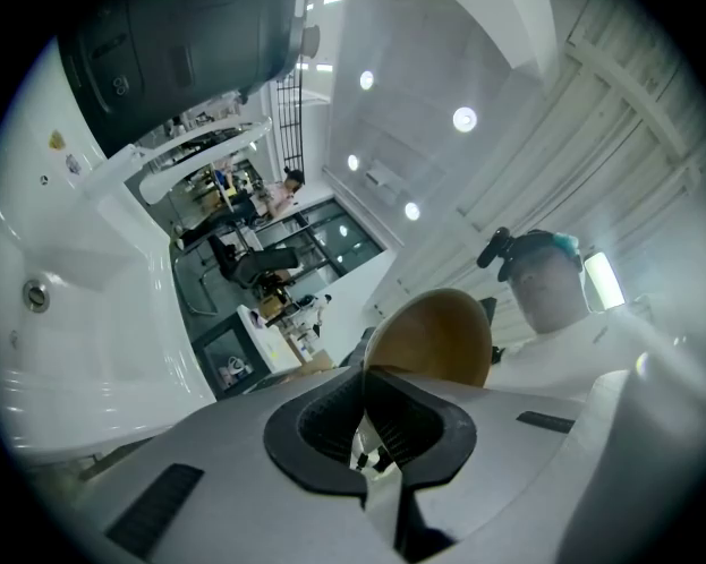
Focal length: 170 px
The distance from the camera to point (340, 299) is 460.0 centimeters.
As far as I can tell, point (477, 319) is 12.1 centimeters from the camera.
From the camera's viewpoint, the farther of point (217, 387) and point (427, 307) is point (217, 387).
Point (500, 332) and point (495, 199) differ in depth, and the closer of them is point (495, 199).
The camera's distance to point (458, 324) comes out to 12.7 centimeters.
